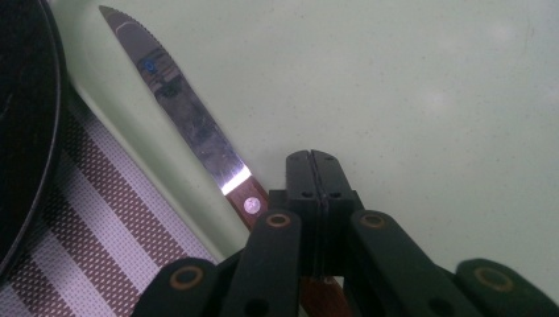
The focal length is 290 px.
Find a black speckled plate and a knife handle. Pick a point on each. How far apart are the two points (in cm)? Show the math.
Black speckled plate: at (32, 56), depth ≈ 10.7 cm
Knife handle: at (247, 197), depth ≈ 10.9 cm
Gap across the image ≈ 9.7 cm
Depth gap = 10.9 - 10.7 = 0.2 cm
Distance = √(gap across the image² + depth gap²) = √(9.7² + 0.2²) = 9.7 cm
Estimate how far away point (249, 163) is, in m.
0.114
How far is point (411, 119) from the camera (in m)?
0.116
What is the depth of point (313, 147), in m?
0.115
